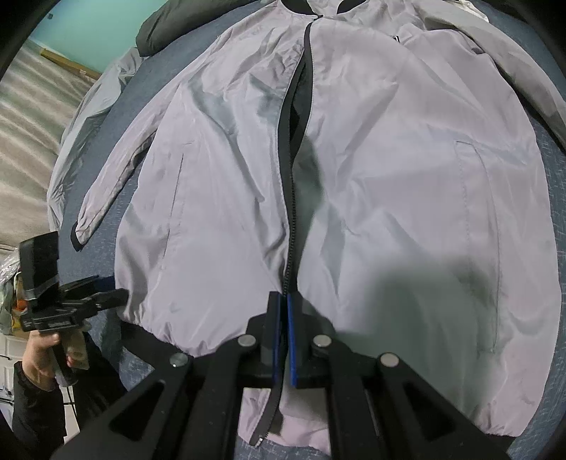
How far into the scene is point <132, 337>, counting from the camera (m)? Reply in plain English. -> About 0.196 m from the camera.
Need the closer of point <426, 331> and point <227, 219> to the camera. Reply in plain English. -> Looks like point <426, 331>.
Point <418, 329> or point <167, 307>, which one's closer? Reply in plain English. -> Point <418, 329> is closest.
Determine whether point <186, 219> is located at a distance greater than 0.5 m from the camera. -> no
